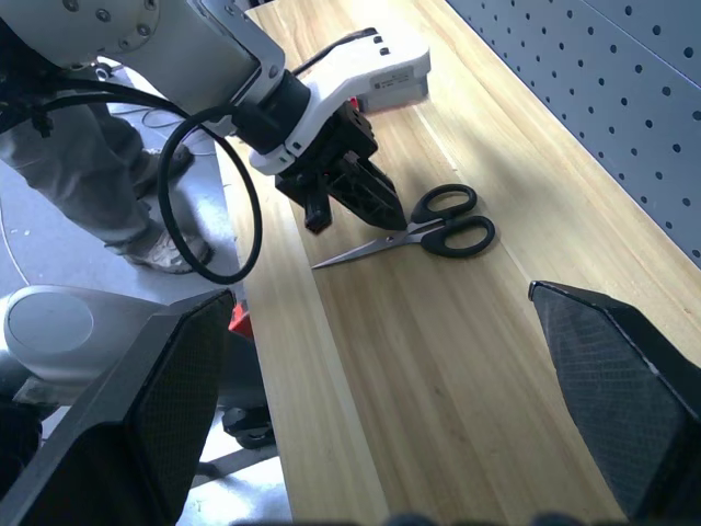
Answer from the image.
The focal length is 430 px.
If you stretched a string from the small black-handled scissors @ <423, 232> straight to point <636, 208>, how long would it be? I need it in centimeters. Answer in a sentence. A string stretched from the small black-handled scissors @ <423, 232> to point <636, 208> would measure 15.0 cm.
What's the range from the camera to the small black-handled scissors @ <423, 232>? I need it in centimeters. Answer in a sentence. The camera sees the small black-handled scissors @ <423, 232> at a depth of 32.0 cm.
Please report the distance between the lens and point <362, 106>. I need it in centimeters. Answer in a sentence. Point <362, 106> has a depth from the camera of 24.5 cm.
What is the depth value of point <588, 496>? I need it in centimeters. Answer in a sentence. Point <588, 496> has a depth from the camera of 22.4 cm.
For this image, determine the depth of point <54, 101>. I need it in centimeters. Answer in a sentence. The depth of point <54, 101> is 20.8 cm.
